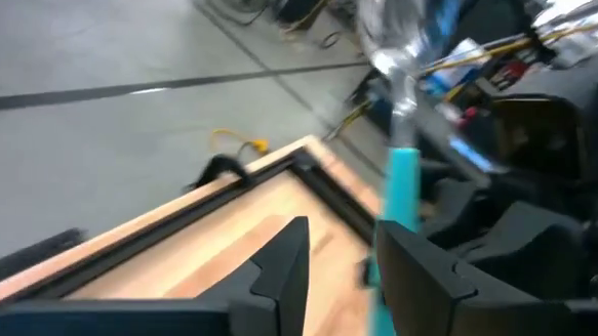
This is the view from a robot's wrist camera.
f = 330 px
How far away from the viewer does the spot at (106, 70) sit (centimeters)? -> 188.4
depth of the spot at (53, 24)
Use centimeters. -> 191.4
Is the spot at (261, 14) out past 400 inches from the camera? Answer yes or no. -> no
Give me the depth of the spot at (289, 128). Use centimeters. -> 251.0
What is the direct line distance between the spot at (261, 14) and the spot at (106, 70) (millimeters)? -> 2400
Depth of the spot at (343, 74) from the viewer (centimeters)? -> 413.0
